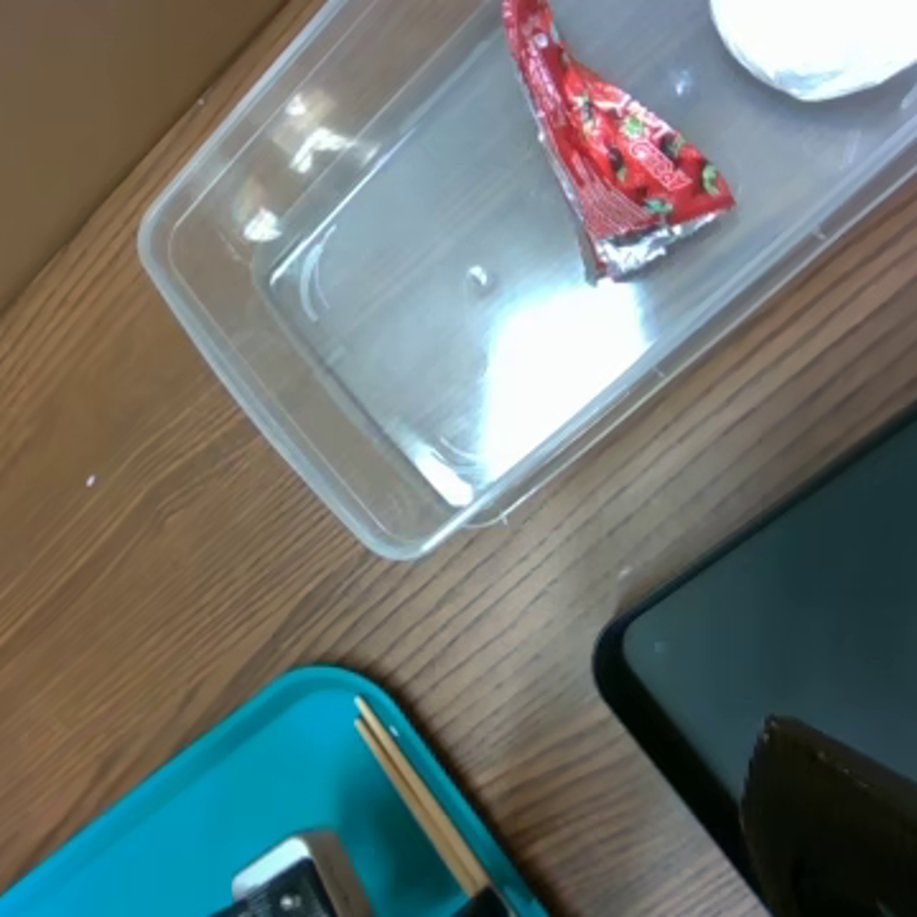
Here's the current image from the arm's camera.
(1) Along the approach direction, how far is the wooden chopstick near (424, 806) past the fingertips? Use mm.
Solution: 225 mm from the fingertips.
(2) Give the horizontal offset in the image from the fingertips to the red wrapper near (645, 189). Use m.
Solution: About 0.129 m to the right.
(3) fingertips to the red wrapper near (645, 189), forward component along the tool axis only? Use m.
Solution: 0.305 m or so.
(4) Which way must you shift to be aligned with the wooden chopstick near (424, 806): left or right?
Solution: Right, that's it.
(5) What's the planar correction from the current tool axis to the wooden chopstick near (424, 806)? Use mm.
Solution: It's 36 mm to the right and 254 mm down in the gripper's frame.
